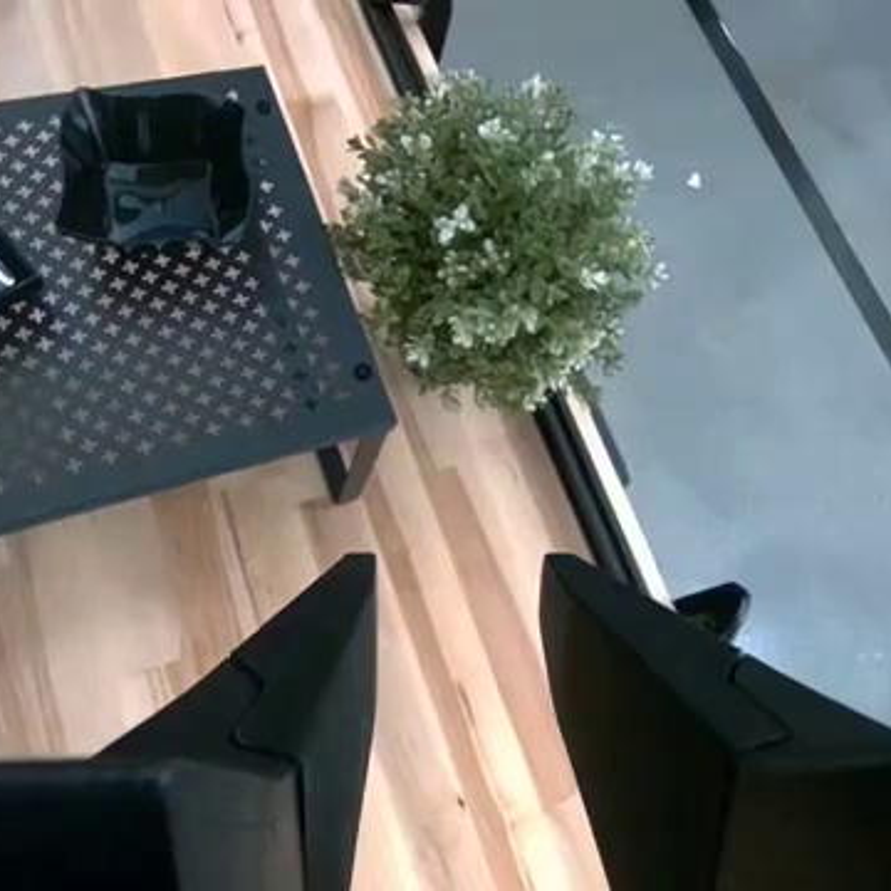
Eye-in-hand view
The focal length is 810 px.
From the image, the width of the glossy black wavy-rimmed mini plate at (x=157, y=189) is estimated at 3.5 in.
